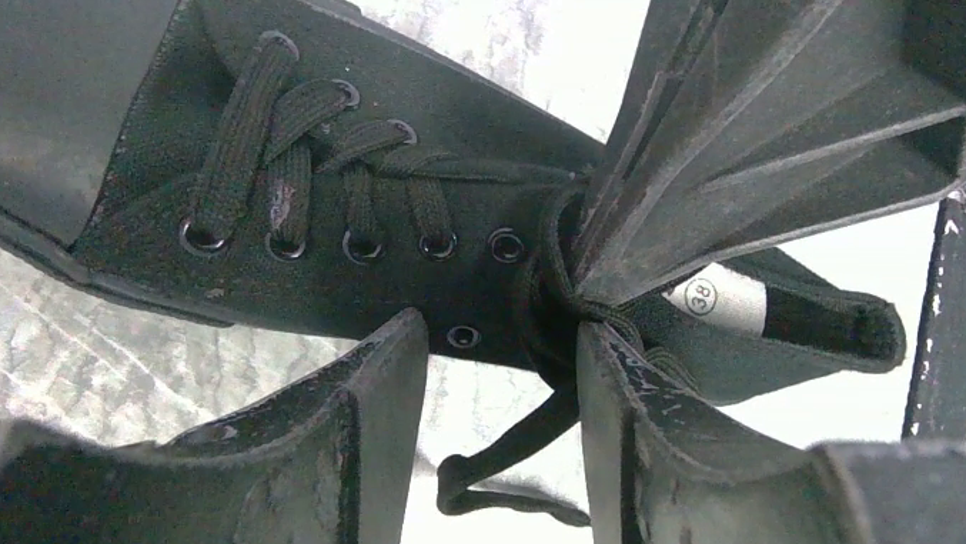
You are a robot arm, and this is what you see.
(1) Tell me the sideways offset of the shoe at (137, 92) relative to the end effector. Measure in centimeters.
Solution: Left by 7.1 centimetres
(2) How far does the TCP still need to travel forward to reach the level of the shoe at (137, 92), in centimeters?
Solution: 1.9 centimetres
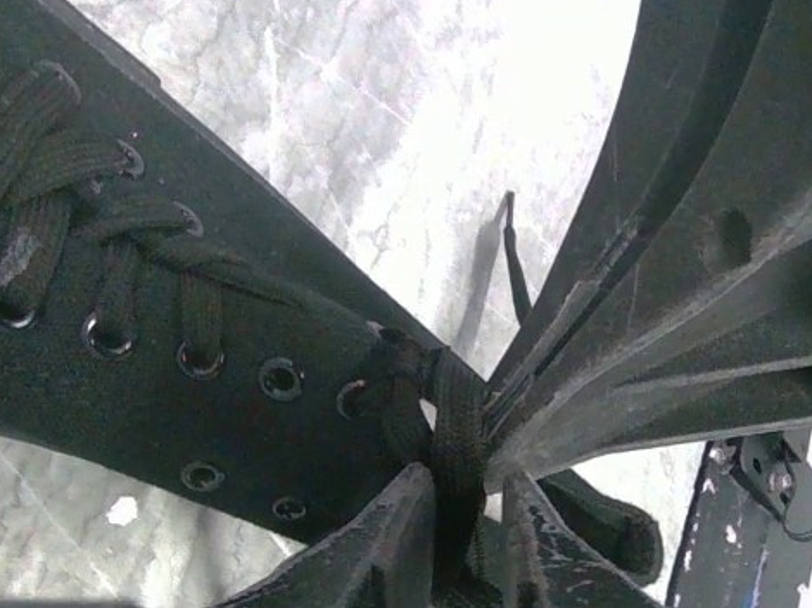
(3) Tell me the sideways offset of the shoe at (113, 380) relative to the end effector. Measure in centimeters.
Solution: Left by 6.7 centimetres
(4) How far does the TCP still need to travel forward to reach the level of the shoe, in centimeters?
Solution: 0.9 centimetres
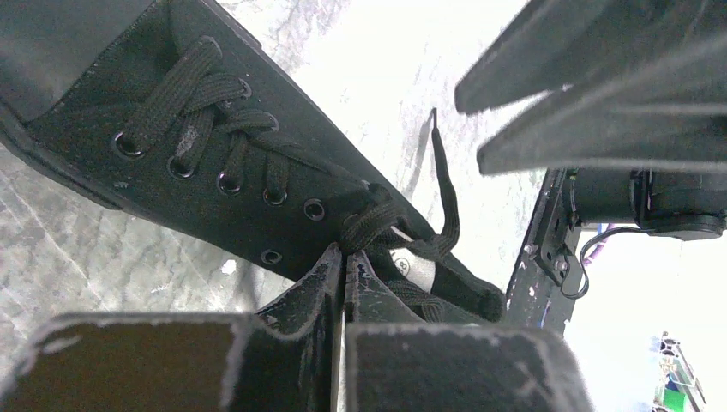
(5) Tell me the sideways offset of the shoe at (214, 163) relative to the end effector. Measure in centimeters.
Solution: Left by 4.5 centimetres
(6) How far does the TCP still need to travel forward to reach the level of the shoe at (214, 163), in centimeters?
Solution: 1.1 centimetres
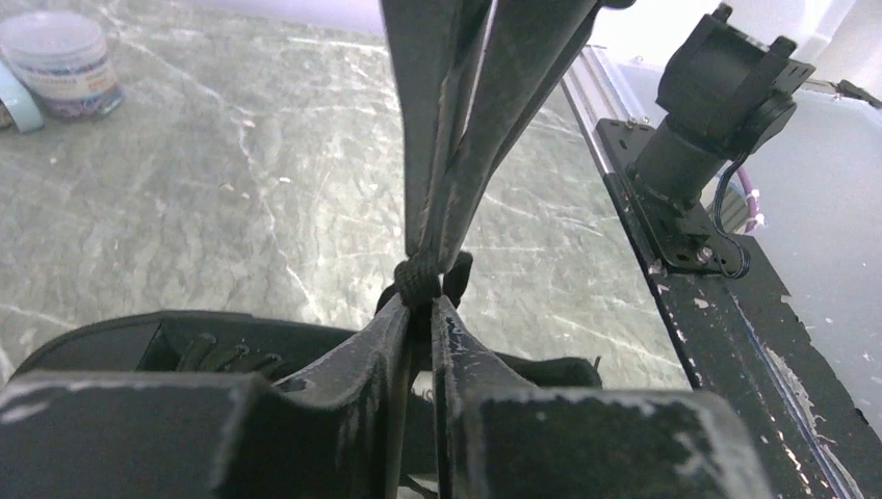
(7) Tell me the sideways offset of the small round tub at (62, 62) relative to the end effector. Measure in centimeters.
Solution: Left by 25.8 centimetres
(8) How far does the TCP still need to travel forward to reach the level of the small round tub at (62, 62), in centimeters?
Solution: 21.4 centimetres
